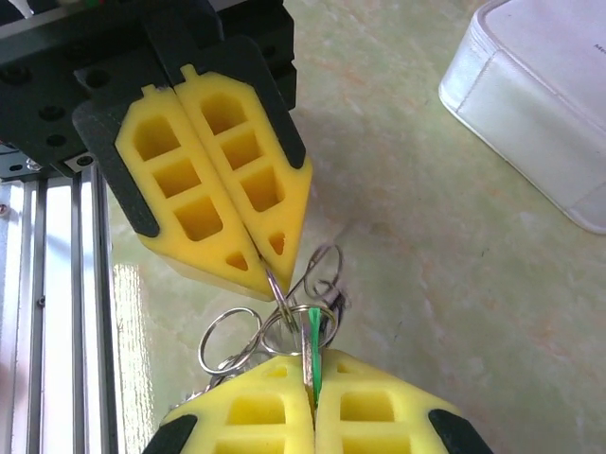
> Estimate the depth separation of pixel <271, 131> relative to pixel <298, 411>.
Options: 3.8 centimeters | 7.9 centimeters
3.8 centimeters
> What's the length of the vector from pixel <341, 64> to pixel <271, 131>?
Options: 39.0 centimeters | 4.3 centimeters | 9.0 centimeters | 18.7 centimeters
39.0 centimeters
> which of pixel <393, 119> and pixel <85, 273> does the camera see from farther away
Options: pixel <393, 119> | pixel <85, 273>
pixel <393, 119>
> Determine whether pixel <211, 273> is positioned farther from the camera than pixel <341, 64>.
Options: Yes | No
No
